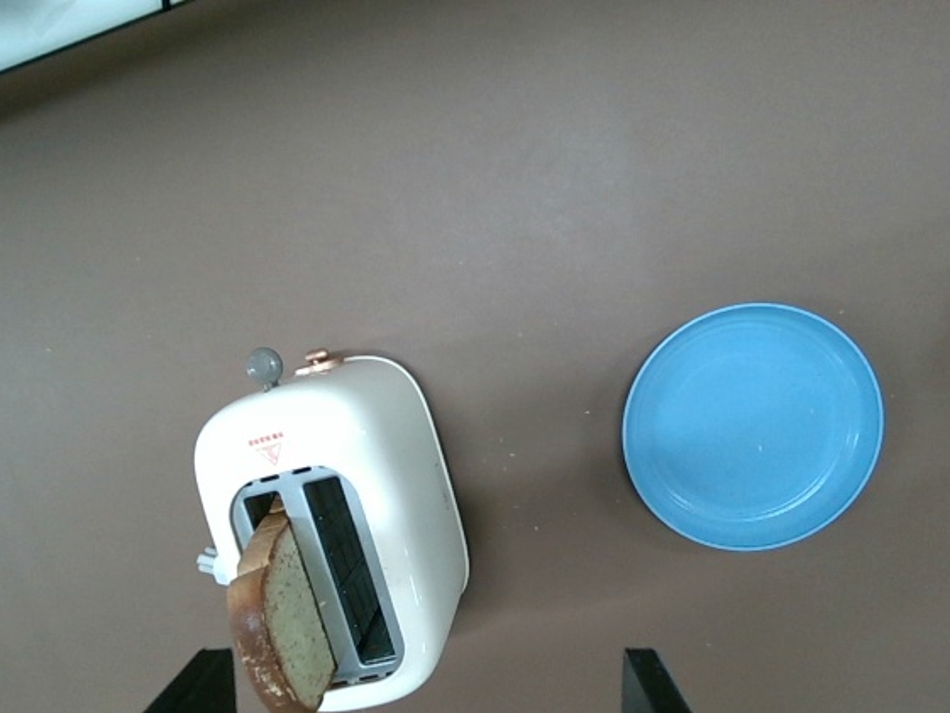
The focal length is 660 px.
which direction does the blue plate located at (756, 425) have to move sideways to be centered in the pic?
=> left
If the gripper has to get closer to the blue plate located at (756, 425), which way should it move vertically in the image, down or up?
=> up
In the picture, would the white toaster be moved right or left to get to the blue plate located at (756, 425)?
=> right
